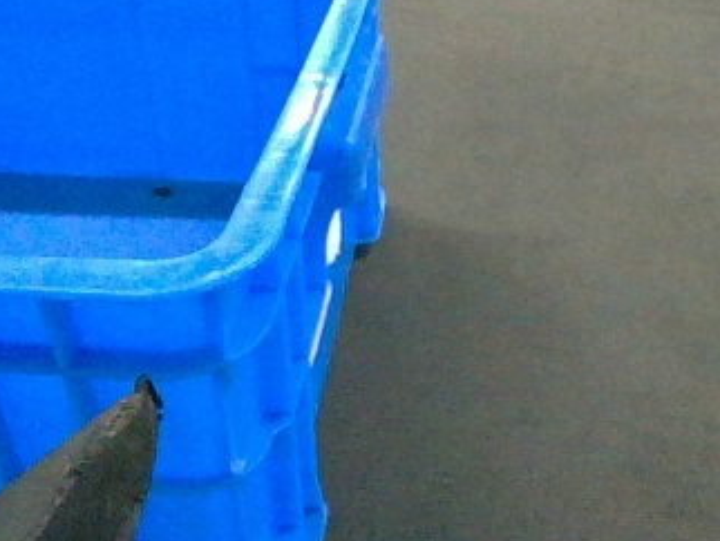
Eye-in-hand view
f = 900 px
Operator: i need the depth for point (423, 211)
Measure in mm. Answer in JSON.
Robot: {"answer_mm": 561}
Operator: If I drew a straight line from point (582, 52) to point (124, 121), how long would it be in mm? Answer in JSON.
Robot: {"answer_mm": 448}
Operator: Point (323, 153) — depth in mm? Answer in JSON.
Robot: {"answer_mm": 306}
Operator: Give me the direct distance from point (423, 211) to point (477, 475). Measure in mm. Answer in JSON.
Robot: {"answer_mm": 220}
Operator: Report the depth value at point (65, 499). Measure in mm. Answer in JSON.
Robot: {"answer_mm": 84}
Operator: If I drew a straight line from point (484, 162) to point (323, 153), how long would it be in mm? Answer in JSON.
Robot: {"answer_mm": 333}
